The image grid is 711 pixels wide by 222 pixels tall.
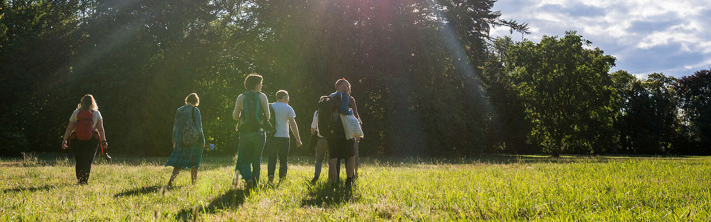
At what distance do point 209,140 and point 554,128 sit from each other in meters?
23.5

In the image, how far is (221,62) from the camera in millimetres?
21500

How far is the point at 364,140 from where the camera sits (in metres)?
19.8

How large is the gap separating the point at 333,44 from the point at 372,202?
14.4 metres

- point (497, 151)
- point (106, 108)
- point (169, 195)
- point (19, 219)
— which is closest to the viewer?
point (19, 219)

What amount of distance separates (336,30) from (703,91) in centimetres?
4376

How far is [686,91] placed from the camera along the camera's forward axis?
43.9 meters

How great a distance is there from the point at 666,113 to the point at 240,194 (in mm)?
50208

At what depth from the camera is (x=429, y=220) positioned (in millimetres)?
3801

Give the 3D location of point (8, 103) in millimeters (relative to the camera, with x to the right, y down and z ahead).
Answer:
(-16974, -381, 20422)

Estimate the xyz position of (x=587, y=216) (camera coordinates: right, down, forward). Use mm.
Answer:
(2075, 941, 3736)

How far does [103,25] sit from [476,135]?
19.8 m

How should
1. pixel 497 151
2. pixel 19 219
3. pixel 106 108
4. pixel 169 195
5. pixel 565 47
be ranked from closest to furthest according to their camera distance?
1. pixel 19 219
2. pixel 169 195
3. pixel 106 108
4. pixel 565 47
5. pixel 497 151

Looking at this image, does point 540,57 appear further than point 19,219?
Yes

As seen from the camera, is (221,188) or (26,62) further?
(26,62)

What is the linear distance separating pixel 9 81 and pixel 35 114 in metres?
2.13

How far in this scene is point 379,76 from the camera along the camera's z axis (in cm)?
1867

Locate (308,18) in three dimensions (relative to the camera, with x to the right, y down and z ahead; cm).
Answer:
(-210, -409, 1852)

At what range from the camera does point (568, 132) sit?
29422mm

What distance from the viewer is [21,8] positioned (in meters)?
21.6

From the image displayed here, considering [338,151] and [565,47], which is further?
[565,47]

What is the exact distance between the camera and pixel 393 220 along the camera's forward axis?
3865 millimetres

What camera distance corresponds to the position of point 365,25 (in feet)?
64.8
